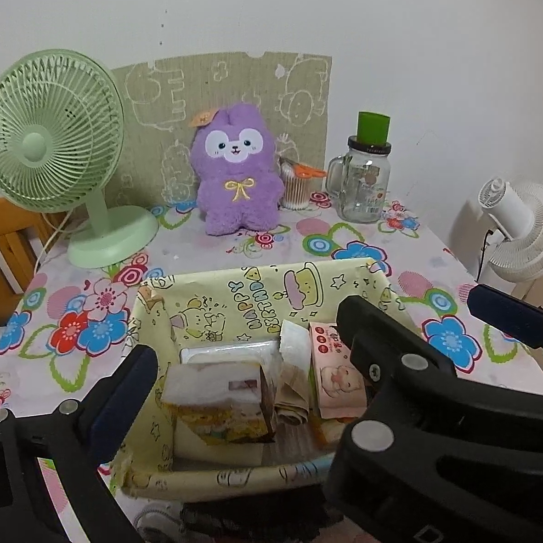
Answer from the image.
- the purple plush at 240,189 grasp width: 12 cm.
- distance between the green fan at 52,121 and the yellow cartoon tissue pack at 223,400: 32 cm.
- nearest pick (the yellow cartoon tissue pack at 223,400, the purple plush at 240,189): The yellow cartoon tissue pack.
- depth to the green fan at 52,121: 21 cm.
